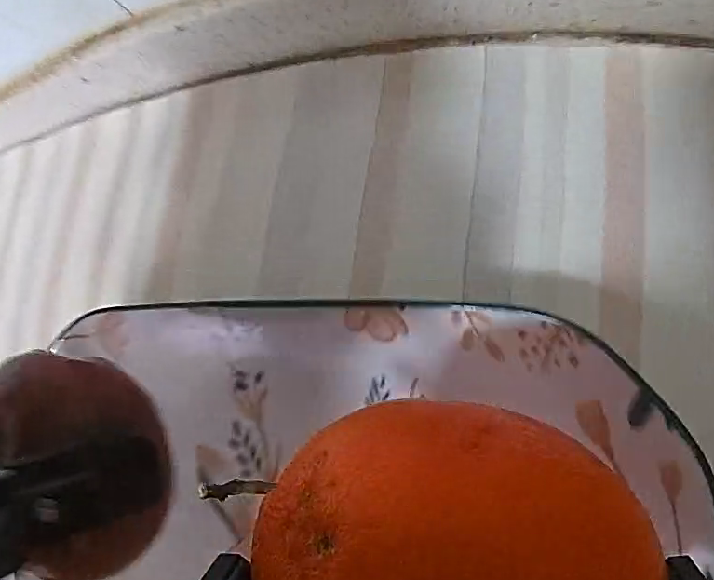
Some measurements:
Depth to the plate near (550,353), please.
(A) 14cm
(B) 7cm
(A)
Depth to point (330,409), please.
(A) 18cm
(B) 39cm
(A)
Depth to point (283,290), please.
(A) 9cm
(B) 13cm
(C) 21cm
(C)
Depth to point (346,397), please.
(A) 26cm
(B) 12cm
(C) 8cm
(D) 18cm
(D)
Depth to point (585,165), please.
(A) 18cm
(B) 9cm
(A)
